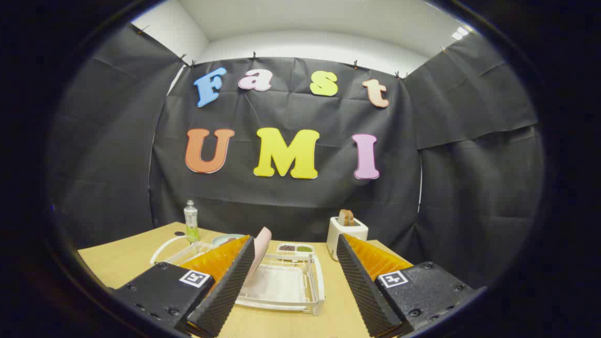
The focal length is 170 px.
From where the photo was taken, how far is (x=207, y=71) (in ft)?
2.895

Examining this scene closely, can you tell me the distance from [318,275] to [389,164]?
0.865 m

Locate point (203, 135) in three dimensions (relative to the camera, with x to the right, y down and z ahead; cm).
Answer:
(-57.5, -22.7, 85.2)

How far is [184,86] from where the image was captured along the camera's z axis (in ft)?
2.769

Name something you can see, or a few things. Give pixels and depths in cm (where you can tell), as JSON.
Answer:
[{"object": "plate", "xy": [261, 248]}, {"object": "wooden table", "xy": [117, 261]}, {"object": "square marker tag", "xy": [194, 278], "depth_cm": 5.1}, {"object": "clear bottle", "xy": [191, 221]}, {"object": "white dish rack", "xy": [286, 287], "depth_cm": 33.1}, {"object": "white basket", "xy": [171, 248], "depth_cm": 43.0}]

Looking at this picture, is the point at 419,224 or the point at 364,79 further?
the point at 364,79

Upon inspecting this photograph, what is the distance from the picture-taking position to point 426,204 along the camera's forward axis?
2.617 feet

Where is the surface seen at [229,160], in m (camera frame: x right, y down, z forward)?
(-0.387, -0.055, 0.857)

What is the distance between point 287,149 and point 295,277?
2.300 feet

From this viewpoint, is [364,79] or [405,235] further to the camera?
[364,79]

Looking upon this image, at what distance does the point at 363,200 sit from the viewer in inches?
35.25

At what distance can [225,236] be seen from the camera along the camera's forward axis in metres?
0.675

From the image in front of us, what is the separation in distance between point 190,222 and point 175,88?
1071mm

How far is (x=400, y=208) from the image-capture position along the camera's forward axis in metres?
0.872

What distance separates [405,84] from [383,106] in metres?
0.374

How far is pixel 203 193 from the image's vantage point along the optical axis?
2.695 feet

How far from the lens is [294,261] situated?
0.500m
